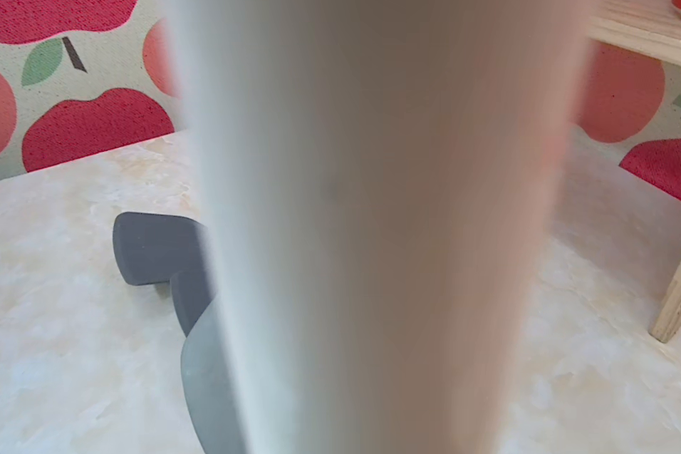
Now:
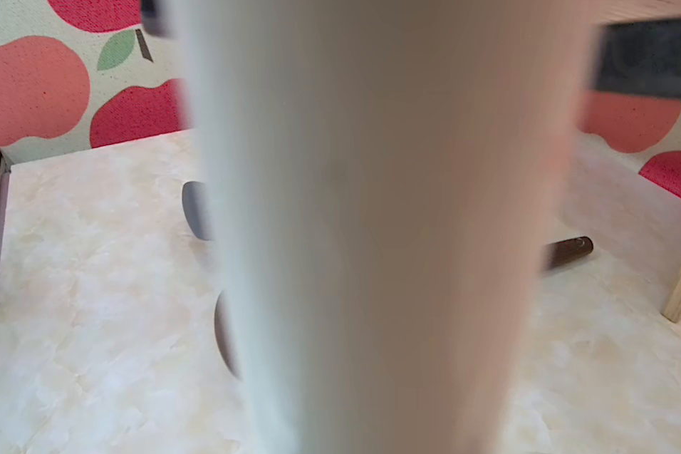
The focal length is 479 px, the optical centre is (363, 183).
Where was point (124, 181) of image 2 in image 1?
[56, 211]
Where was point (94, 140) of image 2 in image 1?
[28, 162]
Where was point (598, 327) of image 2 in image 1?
[580, 355]
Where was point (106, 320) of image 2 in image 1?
[24, 388]
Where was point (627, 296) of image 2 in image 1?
[611, 314]
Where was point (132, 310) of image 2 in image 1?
[54, 373]
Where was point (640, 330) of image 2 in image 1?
[626, 355]
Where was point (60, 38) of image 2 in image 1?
out of view
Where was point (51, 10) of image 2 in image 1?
out of view
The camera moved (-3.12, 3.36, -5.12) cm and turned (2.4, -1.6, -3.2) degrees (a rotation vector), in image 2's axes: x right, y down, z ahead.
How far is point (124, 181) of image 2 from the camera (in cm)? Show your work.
In image 1: (56, 211)
Lens distortion: small
With the camera's turn undone = (56, 211) rotated by (-2.4, 1.6, 3.2) degrees = (72, 214)
Parallax in x = 72 - 124 = -52 px
Pixels from centre = 72 - 363 = -291 px
Depth = (focal length * move right - pixels from centre * move ahead) / parallax = (479 * (-3.12) - (-291) * (-5.12)) / (-52) = (-1494.48 - 1489.92) / (-52) = -2984.4 / (-52) = 57.4 cm
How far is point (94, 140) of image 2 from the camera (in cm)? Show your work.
In image 1: (28, 162)
Lens distortion: small
With the camera's turn undone = (28, 162) rotated by (-2.4, 1.6, 3.2) degrees = (49, 164)
Parallax in x = 49 - 94 = -45 px
Pixels from centre = 49 - 363 = -314 px
Depth = (focal length * move right - pixels from centre * move ahead) / parallax = (479 * (-3.12) - (-314) * (-5.12)) / (-45) = (-1494.48 - 1607.68) / (-45) = -3102.16 / (-45) = 68.9 cm
